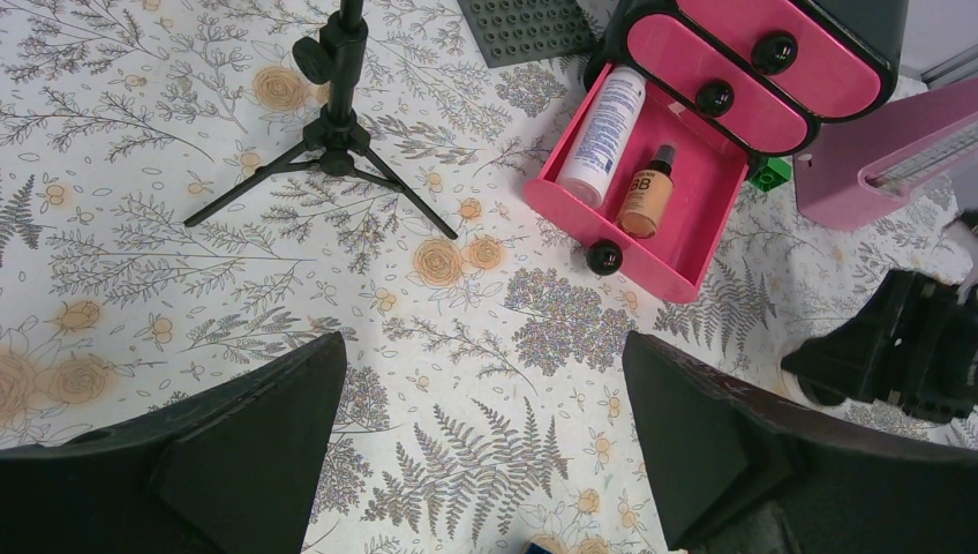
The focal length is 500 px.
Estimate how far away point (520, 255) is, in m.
0.420
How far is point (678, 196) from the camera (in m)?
0.486
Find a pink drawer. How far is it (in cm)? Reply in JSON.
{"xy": [738, 22], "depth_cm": 36.4}
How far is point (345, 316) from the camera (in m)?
0.358
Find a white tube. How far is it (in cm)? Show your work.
Pixel: (588, 167)
Edge pixels: (583, 124), (626, 144)
Apparent size = √((626 − 583)² + (144 − 124)²) = 47 px
True size ≈ 4.0 cm
Depth = focal length × true size ÷ apparent size = 500 × 4.0 ÷ 47 = 42.6 cm
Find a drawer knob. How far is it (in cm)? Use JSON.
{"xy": [775, 49], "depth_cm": 35.3}
